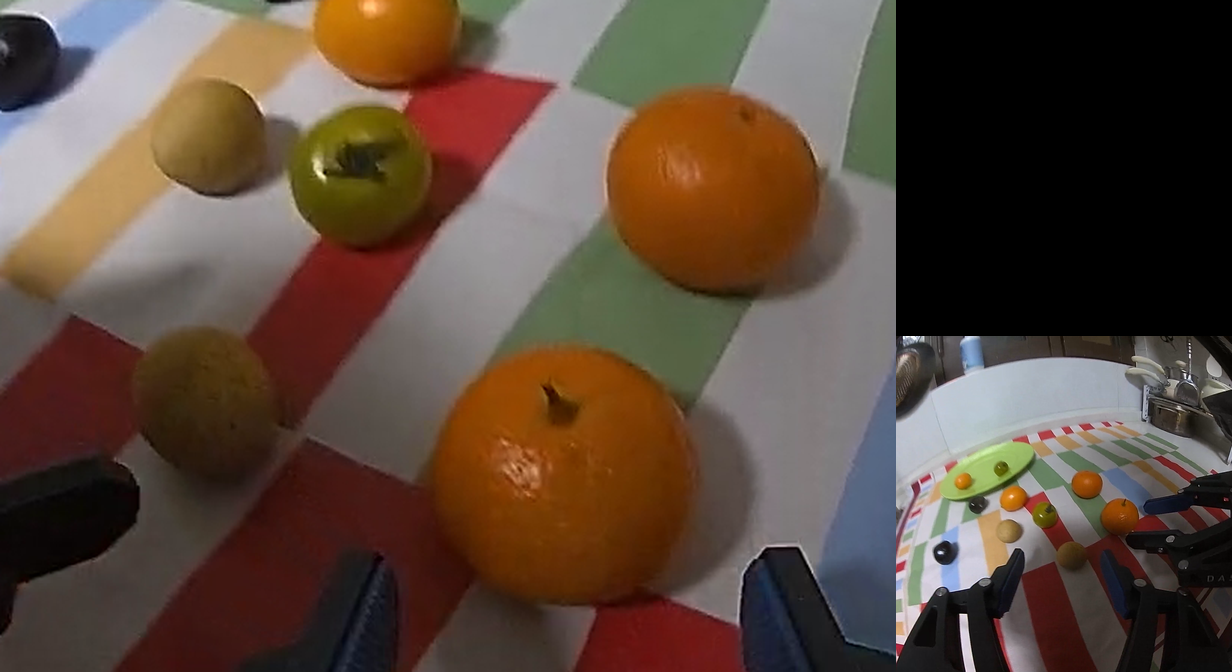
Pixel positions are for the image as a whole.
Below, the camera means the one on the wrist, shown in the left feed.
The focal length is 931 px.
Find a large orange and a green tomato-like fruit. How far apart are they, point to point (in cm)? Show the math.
Large orange: at (563, 475), depth ~ 12.5 cm
Green tomato-like fruit: at (357, 177), depth ~ 17.8 cm
Offset across the image ~ 6.4 cm
Depth offset = 17.8 - 12.5 = 5.3 cm
Straight-line distance = sqrt(offset across the image**2 + depth offset**2) = sqrt(6.4**2 + 5.3**2) = 8.3 cm
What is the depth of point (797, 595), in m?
0.103
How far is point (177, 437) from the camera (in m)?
0.147
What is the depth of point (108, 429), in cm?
16.6
